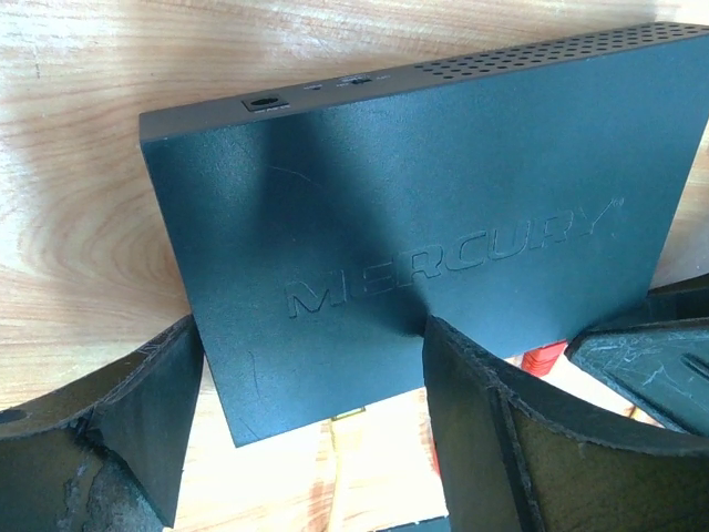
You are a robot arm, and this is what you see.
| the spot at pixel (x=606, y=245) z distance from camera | 16cm |
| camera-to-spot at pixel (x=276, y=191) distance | 11cm |
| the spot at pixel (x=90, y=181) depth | 12cm |
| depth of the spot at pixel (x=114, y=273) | 13cm |
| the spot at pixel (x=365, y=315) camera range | 14cm |
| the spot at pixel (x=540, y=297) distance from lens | 16cm |
